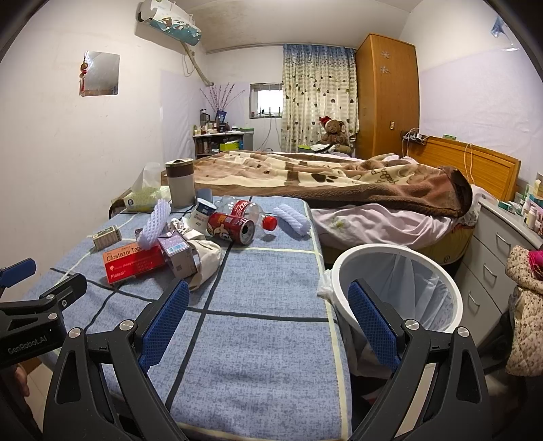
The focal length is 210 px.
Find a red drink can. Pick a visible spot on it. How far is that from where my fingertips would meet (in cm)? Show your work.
Where the fingertips would meet: pixel (267, 283), depth: about 12.9 cm
Red drink can: pixel (227, 227), depth: about 38.3 cm
Ahead = object depth - fingertip depth = 38.3 - 12.9 = 25.4 cm
Right of the fingertips: about -7.3 cm
Down from the fingertips: about -3.3 cm
Distance = sqrt(ahead^2 + right^2 + down^2) = sqrt(25.4^2 + (-7.3)^2 + (-3.3)^2) = 26.6 cm
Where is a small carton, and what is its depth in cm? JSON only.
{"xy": [129, 261], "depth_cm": 29.4}
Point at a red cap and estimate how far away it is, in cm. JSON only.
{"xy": [268, 222], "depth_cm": 40.7}
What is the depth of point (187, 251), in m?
0.293
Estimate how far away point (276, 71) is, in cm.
229.7
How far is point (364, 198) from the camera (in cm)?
70.9
